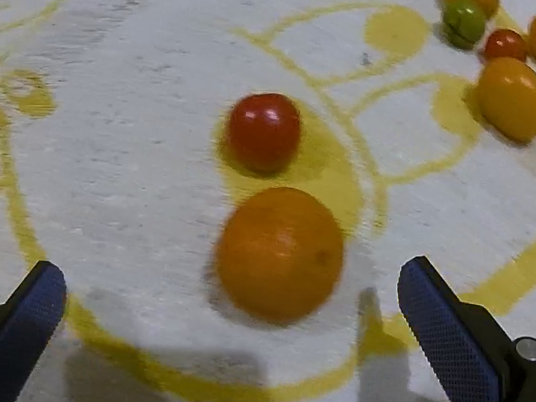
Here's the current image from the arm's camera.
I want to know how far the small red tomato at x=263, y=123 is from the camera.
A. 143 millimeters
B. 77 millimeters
A
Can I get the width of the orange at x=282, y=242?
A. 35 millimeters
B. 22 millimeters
A
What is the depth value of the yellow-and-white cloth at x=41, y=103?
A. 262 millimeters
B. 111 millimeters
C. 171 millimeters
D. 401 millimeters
C
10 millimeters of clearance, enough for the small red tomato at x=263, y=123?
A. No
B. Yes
A
